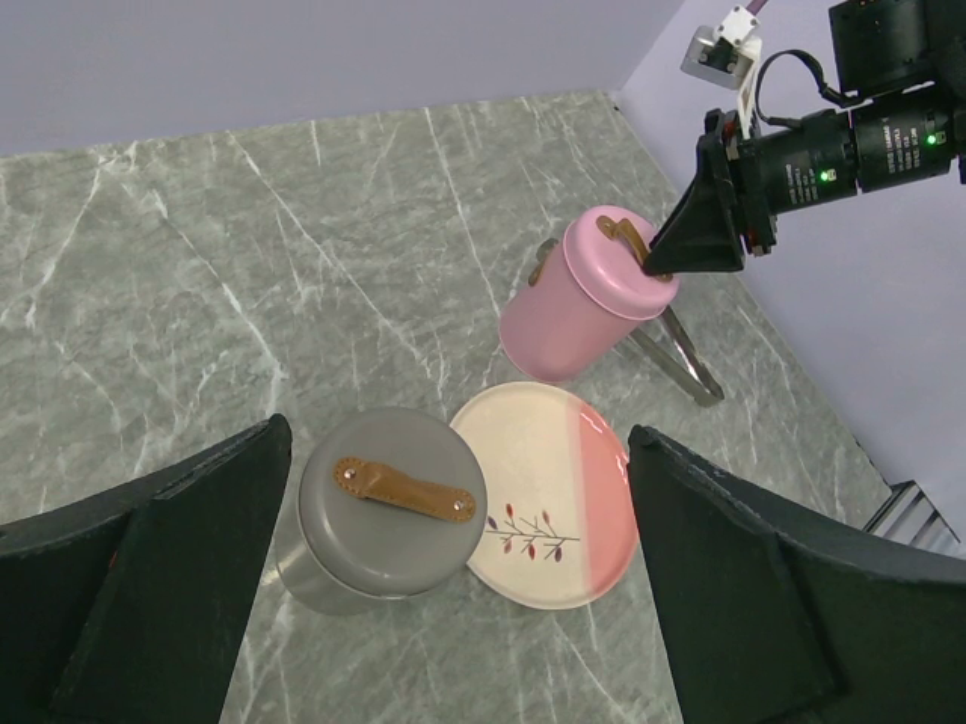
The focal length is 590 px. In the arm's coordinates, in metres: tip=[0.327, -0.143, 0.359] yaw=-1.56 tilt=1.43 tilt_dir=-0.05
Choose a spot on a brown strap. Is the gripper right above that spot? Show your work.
Brown strap: at (373, 481)
Going straight down, the gripper lands at: (321, 577)
Gap right in the picture ≈ 0.015 m
Gap up in the picture ≈ 0.044 m
Picture right, in the arm's axes = (cos(yaw), sin(yaw)) = (cos(-1.56), sin(-1.56)) = (0.011, -1.000)
Picture up, in the arm's axes = (-sin(yaw), cos(yaw)) = (1.000, 0.011)
Move = gap right × picture right + gap up × picture up = 0.015 × (0.011, -1.000) + 0.044 × (1.000, 0.011) = (0.044, -0.015) m
New position = tip + move = (0.327, -0.143) + (0.044, -0.015) = (0.371, -0.158) m
Length of the move = √(0.044² + (-0.015)²) = 0.046 m
Lined up (within 0.02 m)? 0.046 ≥ 0.02, so no
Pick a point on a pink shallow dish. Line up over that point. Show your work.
Pink shallow dish: at (559, 543)
Going straight down, the gripper lands at: (321, 577)
Gap right in the picture ≈ 0.223 m
Gap up in the picture ≈ 0.072 m
Picture right, in the arm's axes = (cos(yaw), sin(yaw)) = (cos(-1.56), sin(-1.56)) = (0.011, -1.000)
Picture up, in the arm's axes = (-sin(yaw), cos(yaw)) = (1.000, 0.011)
Move = gap right × picture right + gap up × picture up = 0.223 × (0.011, -1.000) + 0.072 × (1.000, 0.011) = (0.074, -0.222) m
New position = tip + move = (0.327, -0.143) + (0.074, -0.222) = (0.401, -0.365) m
Length of the move = √(0.074² + (-0.222)²) = 0.234 m
Lined up already (within 0.02 m)? 0.234 ≥ 0.02, so no
